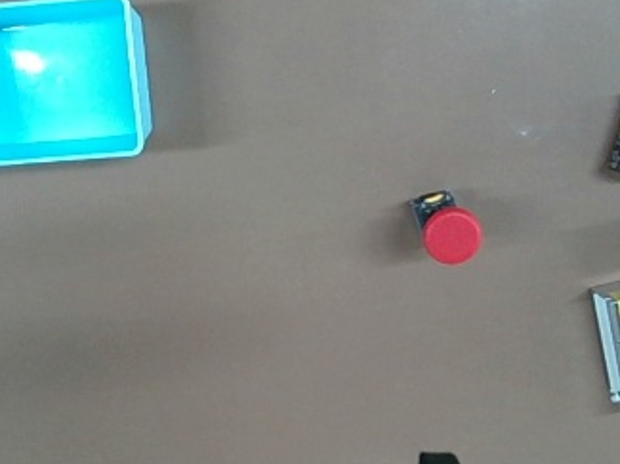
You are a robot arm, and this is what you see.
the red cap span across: 3.8cm.
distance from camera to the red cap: 49.2cm.
